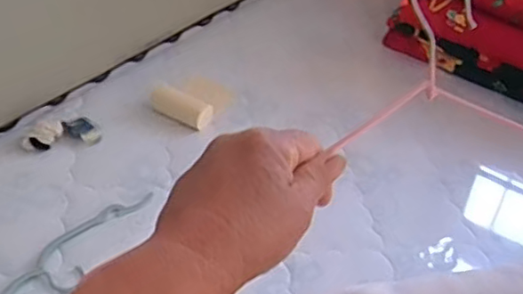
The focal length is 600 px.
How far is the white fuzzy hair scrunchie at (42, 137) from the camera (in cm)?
113.9
